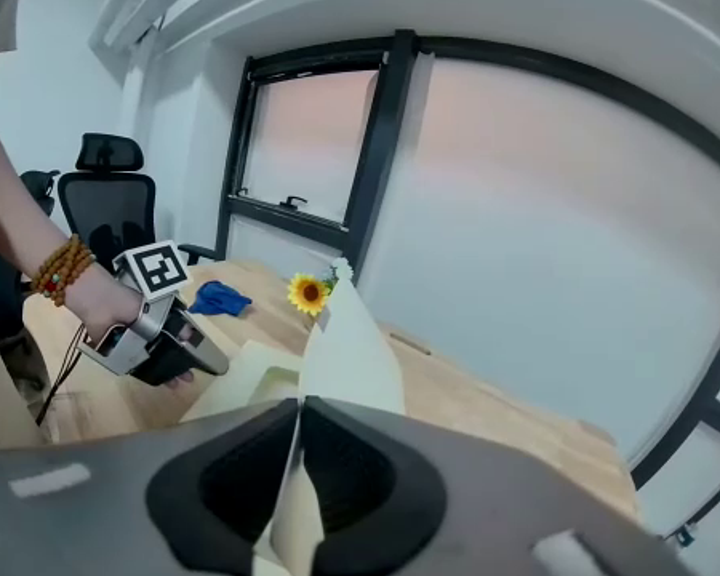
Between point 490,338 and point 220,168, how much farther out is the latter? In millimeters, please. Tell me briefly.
Seen from the camera, point 220,168 lies further off than point 490,338 by about 233 mm.
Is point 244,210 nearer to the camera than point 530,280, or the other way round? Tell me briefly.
Of point 530,280 and point 244,210, nearest the camera position is point 530,280.
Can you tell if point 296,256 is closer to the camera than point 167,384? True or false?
False.
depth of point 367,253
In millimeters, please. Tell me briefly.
The depth of point 367,253 is 1049 mm.
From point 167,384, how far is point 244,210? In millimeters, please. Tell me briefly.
The distance from point 167,384 to point 244,210 is 1202 mm.
